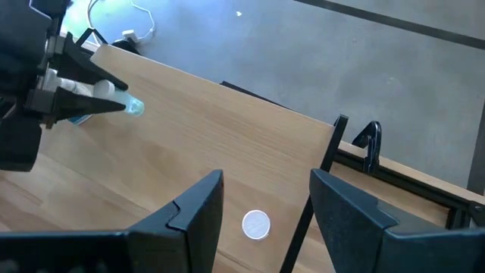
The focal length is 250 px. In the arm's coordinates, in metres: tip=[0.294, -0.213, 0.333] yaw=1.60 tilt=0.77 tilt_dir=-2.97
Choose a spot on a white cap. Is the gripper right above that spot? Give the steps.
White cap: at (256, 223)
Spot straight below the gripper: (279, 215)
Error right in the image ≈ -0.020 m
Error up in the image ≈ -0.011 m
Image right, in the arm's axes = (cos(yaw), sin(yaw)) = (cos(1.60), sin(1.60)) = (-0.029, 1.000)
Image up, in the arm's axes = (-sin(yaw), cos(yaw)) = (-1.000, -0.029)
Move = error right × image right + error up × image up = -0.020 × (-0.029, 1.000) + (-0.011) × (-1.000, -0.029) = (0.012, -0.020) m
New position = tip + move = (0.294, -0.213) + (0.012, -0.020) = (0.306, -0.233) m
Length of the move = √(0.012² + (-0.020)²) = 0.023 m
Lined up (within 0.02 m)? 0.023 ≥ 0.02, so no
